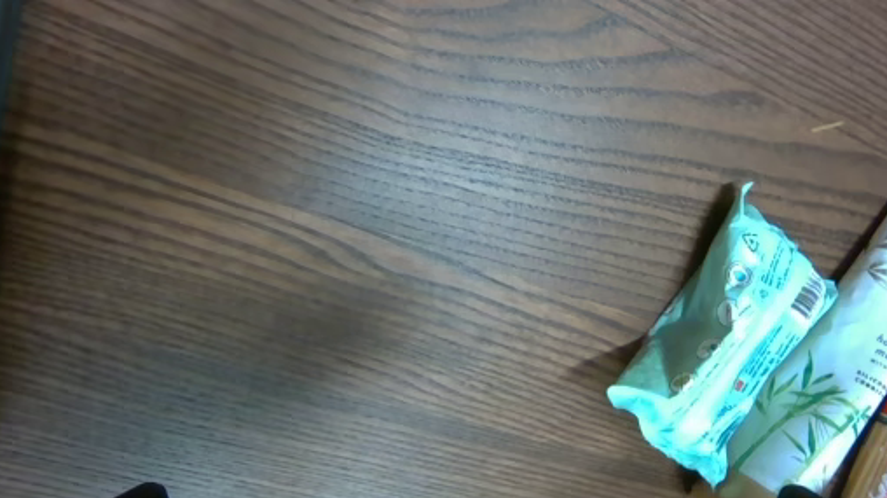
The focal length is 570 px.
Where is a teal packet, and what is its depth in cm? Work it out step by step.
Pixel: (741, 315)
Edge pixels: (657, 446), (792, 242)
Size in pixels = √((792 − 657)² + (446 − 242)²) = 245 px
True size ≈ 11.7 cm
Distance = focal length × true size ÷ size in pixels = 570 × 11.7 ÷ 245 = 27.2 cm
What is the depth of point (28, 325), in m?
0.219
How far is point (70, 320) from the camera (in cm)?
22.2
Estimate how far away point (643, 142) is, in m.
0.259
